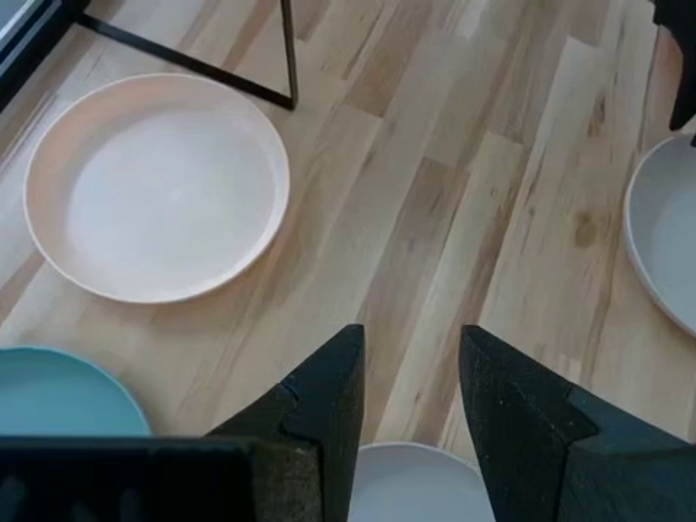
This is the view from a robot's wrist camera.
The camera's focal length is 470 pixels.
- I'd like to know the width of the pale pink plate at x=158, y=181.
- That'd be about 0.187 m.
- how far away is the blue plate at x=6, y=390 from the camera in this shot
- The camera is 0.305 m from the blue plate at x=6, y=390.
